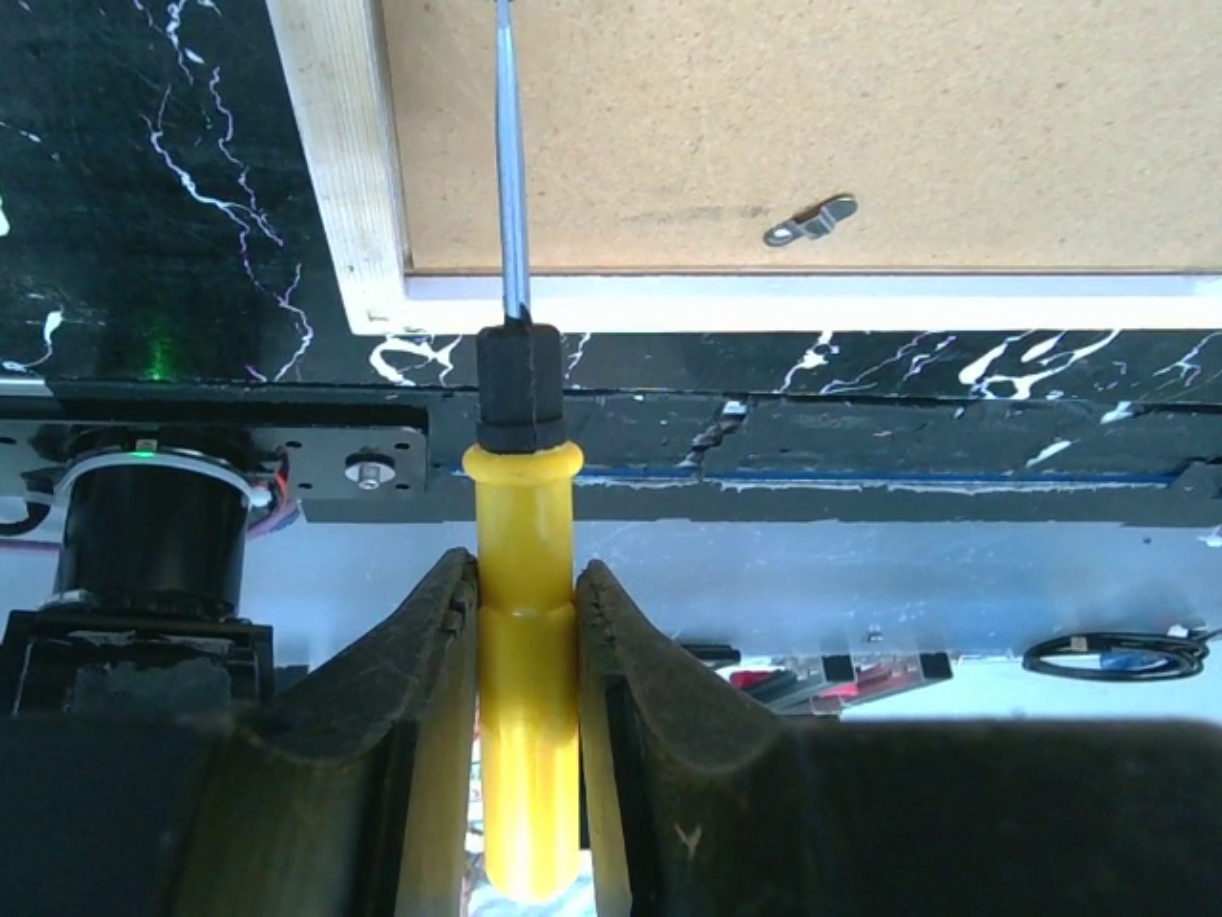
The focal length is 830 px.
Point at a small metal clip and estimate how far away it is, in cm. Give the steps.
Pixel: (814, 220)
Opposite edges: (768, 244), (856, 203)
Apparent span = √((856 − 768)² + (244 − 203)²) = 97 px
Physical span ≈ 2.2 cm
Depth = focal length × physical span ÷ apparent span = 830 × 2.2 ÷ 97 = 18.8 cm
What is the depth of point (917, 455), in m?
0.366
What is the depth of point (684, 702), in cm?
8.1
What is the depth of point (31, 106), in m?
0.169
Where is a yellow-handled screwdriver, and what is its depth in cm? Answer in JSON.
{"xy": [522, 459], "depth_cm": 12.3}
